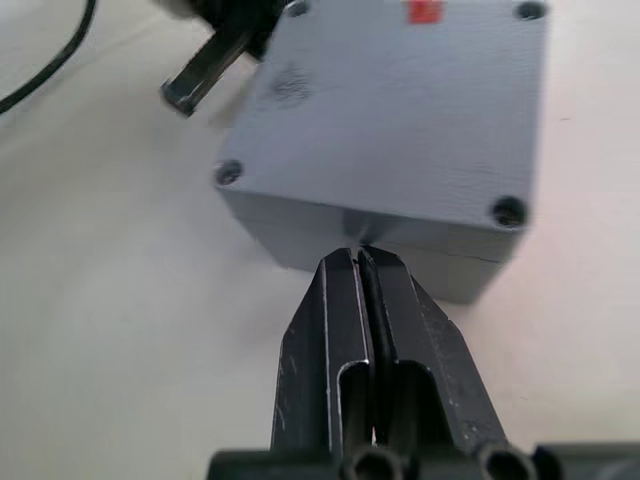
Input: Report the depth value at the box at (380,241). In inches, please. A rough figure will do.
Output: Estimated at 4 inches.
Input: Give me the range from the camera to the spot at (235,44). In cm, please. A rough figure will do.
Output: Maybe 15 centimetres.
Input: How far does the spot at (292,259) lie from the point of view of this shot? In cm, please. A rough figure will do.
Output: Somewhere near 13 centimetres.
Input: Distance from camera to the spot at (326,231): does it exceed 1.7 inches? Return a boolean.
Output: True
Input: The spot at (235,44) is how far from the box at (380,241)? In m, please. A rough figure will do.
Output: Straight line: 0.10 metres.
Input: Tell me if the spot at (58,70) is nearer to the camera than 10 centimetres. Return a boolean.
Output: False
